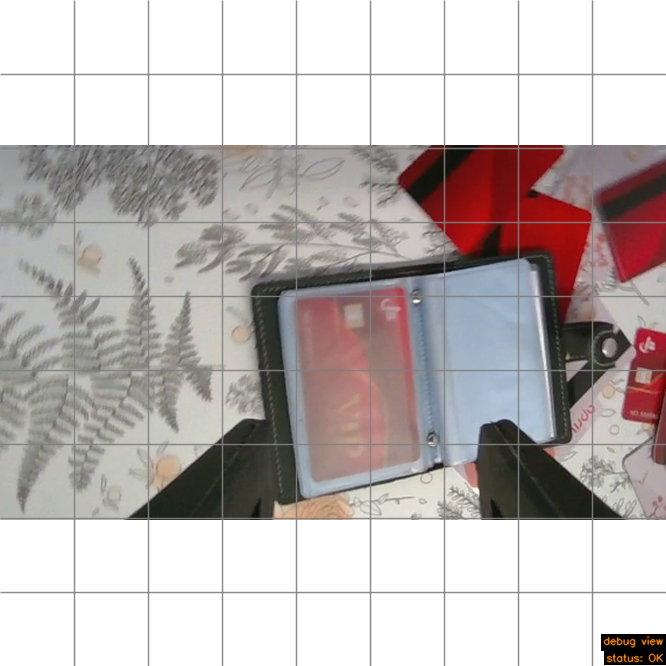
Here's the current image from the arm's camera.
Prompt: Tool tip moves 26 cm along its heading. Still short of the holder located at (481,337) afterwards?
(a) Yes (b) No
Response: (b) No

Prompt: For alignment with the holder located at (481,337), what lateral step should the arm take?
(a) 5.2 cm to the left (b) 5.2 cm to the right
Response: (b) 5.2 cm to the right

